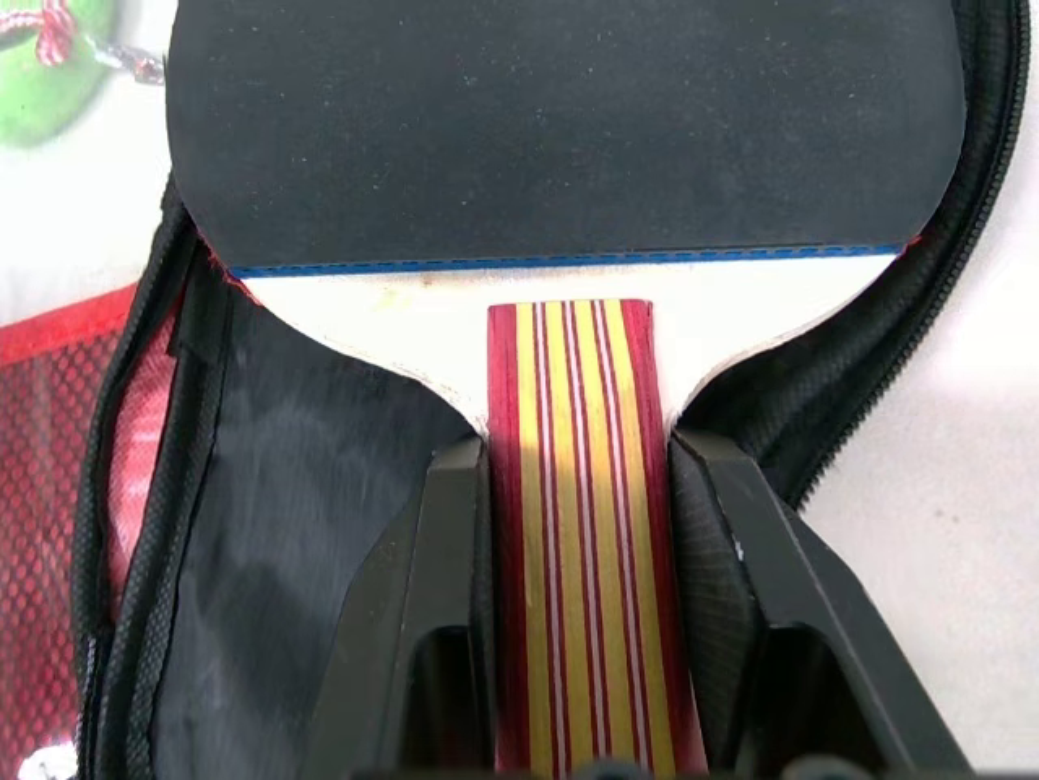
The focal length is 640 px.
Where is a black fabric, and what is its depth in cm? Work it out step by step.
Pixel: (362, 130)
Edges: (169, 134), (961, 134)
Span in the image = 961 - 169 = 792 px
Physical span ~ 14.4 cm
Distance from the camera = focal length * physical span / span in the image = 640 * 14.4 / 792 = 11.6 cm
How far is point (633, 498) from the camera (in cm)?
8.3
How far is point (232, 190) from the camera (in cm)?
11.6
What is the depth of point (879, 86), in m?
0.111
